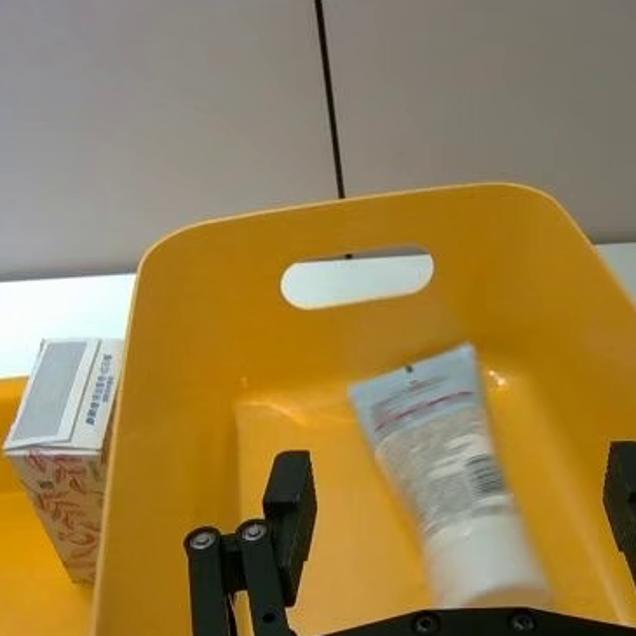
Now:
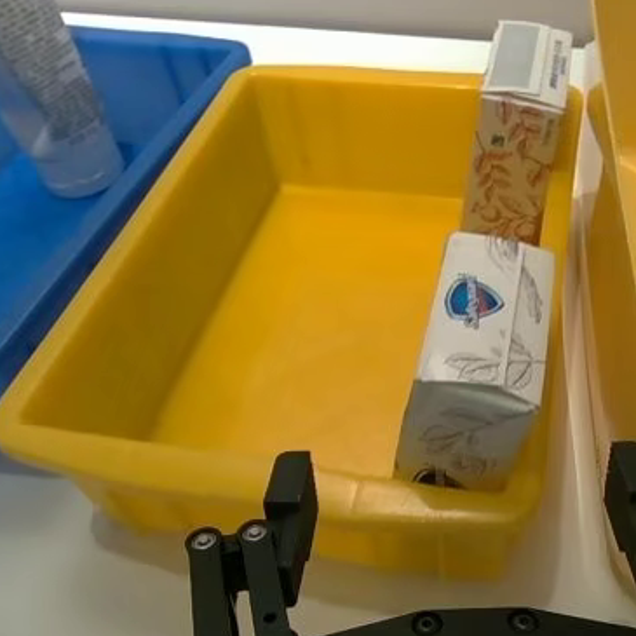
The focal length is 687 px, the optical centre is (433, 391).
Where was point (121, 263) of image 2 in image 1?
out of view
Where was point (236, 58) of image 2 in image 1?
out of view
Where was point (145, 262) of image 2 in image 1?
out of view
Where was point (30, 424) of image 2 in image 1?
out of view
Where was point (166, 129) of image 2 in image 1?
out of view
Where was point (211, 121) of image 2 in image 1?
out of view
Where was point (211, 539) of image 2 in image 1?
on the gripper
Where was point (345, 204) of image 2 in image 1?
out of view
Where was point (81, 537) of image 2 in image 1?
out of view
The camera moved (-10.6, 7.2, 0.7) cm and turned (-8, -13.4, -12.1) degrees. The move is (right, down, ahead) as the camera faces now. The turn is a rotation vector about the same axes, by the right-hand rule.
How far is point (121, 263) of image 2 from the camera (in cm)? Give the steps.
In image 1: out of view, so can't triangulate
Estimated depth ~ 26.7 cm
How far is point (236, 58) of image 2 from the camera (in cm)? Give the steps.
In image 1: out of view, so can't triangulate
Estimated depth ~ 35.9 cm
